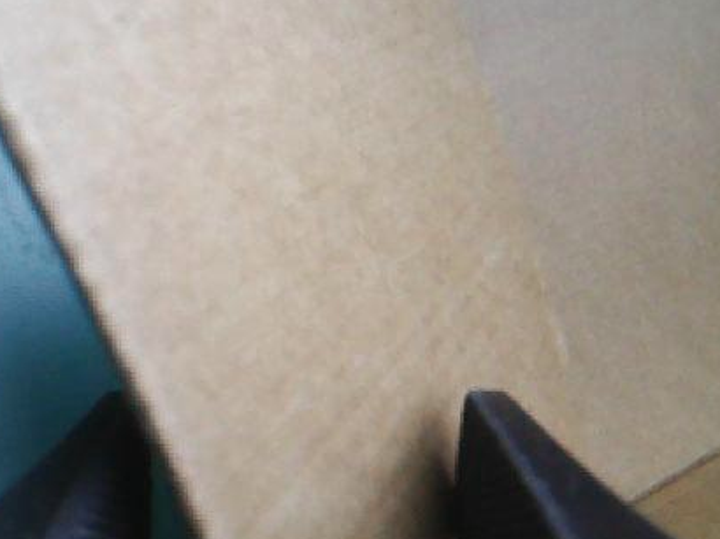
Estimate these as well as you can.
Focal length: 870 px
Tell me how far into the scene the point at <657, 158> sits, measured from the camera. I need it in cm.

Roughly 22.3 cm from the viewpoint.

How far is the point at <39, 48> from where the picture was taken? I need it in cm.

Its depth is about 6.9 cm.

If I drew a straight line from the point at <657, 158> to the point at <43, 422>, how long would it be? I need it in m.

Estimated: 0.194 m.

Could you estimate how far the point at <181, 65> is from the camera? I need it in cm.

Around 8.8 cm.

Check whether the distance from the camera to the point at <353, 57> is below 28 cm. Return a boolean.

True

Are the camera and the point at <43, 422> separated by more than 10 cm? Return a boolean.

True

